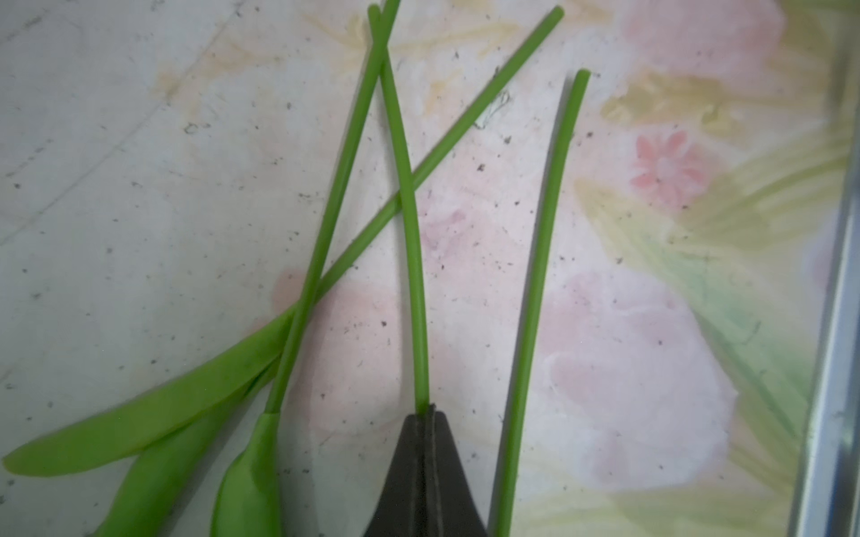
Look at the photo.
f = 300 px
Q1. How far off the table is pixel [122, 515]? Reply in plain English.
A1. Its height is 0.6 in.

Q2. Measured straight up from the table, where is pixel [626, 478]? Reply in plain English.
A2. Its height is 0.0 in.

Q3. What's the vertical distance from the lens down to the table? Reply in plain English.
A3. It's 4.4 in up.

